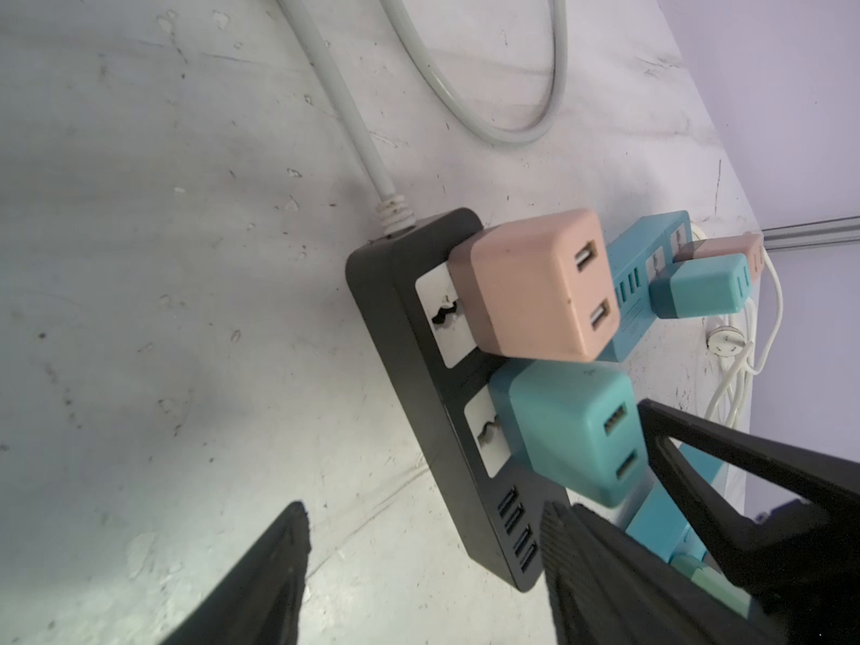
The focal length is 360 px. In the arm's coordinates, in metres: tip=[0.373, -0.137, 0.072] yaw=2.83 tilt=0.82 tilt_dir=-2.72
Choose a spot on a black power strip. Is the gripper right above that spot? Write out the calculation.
Black power strip: at (427, 424)
Going straight down, the gripper lands at: (335, 466)
Error right in the image ~ 0.033 m
Error up in the image ~ 0.013 m
Image right, in the arm's axes = (cos(yaw), sin(yaw)) = (cos(2.83), sin(2.83)) = (-0.952, 0.307)
Image up, in the arm's axes = (-sin(yaw), cos(yaw)) = (-0.307, -0.952)
Move = error right * image right + error up * image up = 0.033 * (-0.952, 0.307) + 0.013 * (-0.307, -0.952) = (-0.035, -0.002) m
New position = tip + move = (0.373, -0.137) + (-0.035, -0.002) = (0.338, -0.139) m
Length of the move = sqrt((-0.035)**2 + (-0.002)**2) = 0.035 m
Lined up (within 0.02 m)? 0.035 >= 0.02, so no
